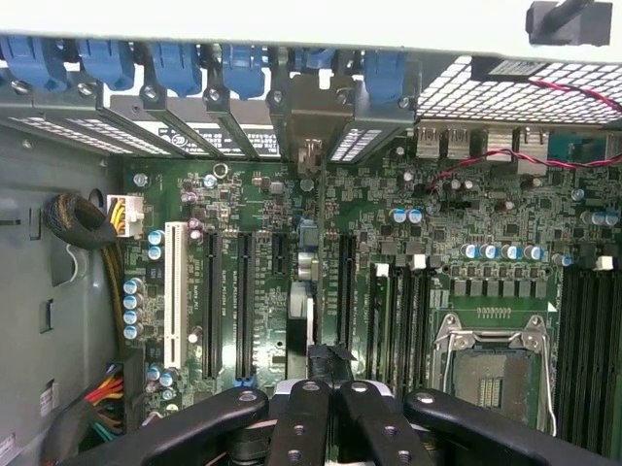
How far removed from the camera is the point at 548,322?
0.243 metres

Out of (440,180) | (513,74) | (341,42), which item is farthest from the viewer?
(440,180)

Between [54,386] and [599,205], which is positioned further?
[599,205]

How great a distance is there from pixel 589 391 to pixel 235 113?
0.276m

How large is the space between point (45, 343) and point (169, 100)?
12.9 cm

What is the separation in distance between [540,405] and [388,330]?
0.371 feet

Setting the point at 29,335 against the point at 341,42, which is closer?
the point at 341,42

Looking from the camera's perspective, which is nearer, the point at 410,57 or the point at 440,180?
the point at 410,57

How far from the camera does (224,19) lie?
0.081 meters

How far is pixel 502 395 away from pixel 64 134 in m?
0.283

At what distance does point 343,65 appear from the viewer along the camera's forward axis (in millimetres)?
118

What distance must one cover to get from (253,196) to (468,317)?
155 millimetres

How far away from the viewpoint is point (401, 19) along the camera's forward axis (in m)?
0.082

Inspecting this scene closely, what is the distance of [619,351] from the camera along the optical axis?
245mm

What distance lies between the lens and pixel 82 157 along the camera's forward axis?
19.7cm

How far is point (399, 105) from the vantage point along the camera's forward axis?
12.3cm

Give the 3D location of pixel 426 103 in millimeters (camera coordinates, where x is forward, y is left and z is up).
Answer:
(175, -53, 62)

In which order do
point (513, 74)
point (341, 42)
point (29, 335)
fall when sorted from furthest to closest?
1. point (29, 335)
2. point (513, 74)
3. point (341, 42)

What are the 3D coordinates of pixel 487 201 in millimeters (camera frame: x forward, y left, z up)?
(238, -111, 22)

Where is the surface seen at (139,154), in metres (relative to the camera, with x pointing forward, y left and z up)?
(0.219, 0.098, 0.048)

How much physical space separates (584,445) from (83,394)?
0.304 metres

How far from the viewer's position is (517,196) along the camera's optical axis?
0.238 meters

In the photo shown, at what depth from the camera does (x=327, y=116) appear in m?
0.121
